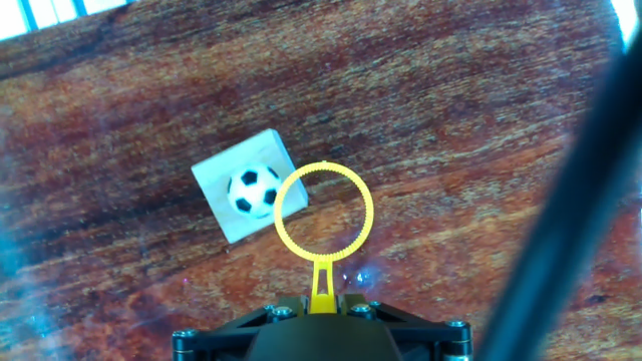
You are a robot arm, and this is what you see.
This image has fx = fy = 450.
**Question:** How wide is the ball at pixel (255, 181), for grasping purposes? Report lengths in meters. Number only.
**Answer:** 0.030

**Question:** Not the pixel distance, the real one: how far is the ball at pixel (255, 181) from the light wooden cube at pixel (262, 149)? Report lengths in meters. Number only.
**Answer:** 0.037

